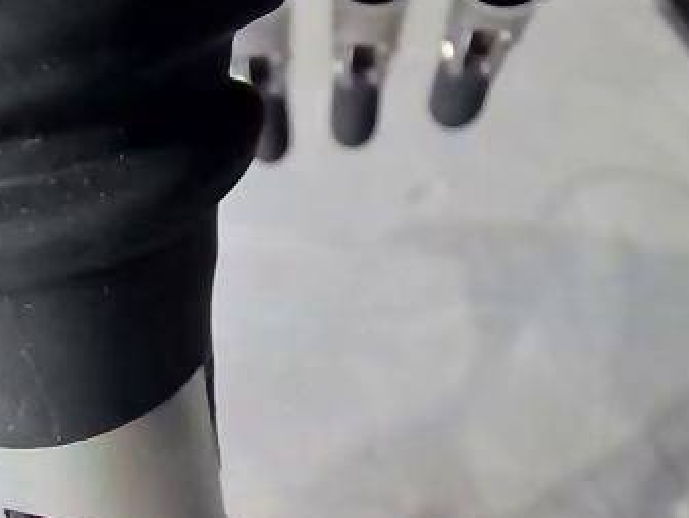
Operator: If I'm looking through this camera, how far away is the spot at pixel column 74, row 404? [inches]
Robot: 3 inches
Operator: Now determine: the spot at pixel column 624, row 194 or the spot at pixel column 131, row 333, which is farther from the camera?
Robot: the spot at pixel column 624, row 194
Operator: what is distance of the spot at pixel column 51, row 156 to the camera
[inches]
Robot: 2 inches
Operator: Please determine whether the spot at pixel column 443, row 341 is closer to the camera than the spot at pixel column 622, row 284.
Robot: yes
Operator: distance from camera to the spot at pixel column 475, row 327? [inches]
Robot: 17 inches
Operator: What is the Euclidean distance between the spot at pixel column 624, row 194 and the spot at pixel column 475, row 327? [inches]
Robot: 9 inches
